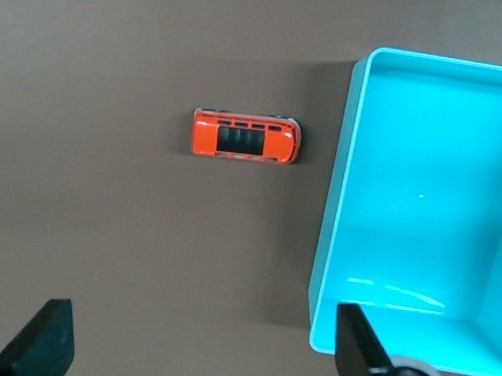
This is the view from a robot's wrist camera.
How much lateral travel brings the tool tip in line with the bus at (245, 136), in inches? Probably 0.8 in to the right.
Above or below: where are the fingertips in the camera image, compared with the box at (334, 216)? In the camera image, the fingertips are below the box at (334, 216).
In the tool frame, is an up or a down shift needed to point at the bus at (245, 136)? For pointing at the bus at (245, 136), the required vertical shift in the gripper's frame is up.
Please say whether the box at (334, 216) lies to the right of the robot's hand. Yep.
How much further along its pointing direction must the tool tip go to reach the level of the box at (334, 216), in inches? 11.2 in ahead.
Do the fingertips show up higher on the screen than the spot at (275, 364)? Yep.
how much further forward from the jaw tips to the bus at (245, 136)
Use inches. 12.9 in forward.
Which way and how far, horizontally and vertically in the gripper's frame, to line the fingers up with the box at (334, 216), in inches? Go 4.4 in to the right and 1.7 in down.
